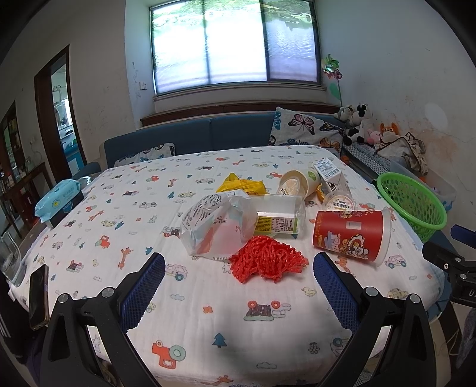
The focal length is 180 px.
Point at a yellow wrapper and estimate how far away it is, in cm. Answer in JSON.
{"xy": [252, 187], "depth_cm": 30.7}
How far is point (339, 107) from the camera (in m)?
1.471
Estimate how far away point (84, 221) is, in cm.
36.9
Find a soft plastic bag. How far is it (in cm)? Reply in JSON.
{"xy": [220, 223], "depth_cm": 23.9}
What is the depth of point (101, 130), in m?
1.363
